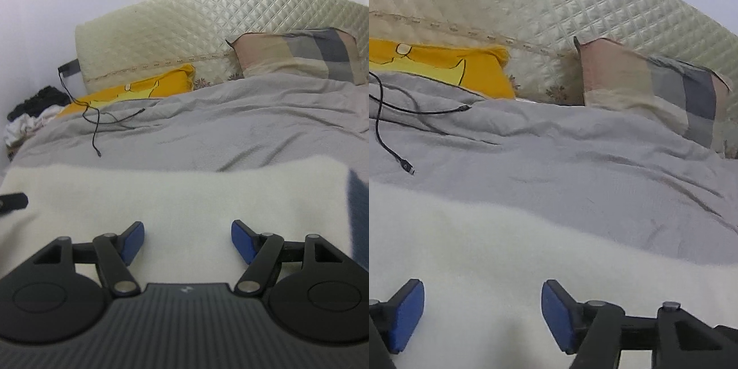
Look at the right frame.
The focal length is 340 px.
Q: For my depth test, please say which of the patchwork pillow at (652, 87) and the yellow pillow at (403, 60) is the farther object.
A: the patchwork pillow
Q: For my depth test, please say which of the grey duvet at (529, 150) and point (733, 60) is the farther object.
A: point (733, 60)
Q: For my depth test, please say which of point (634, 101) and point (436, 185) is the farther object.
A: point (634, 101)
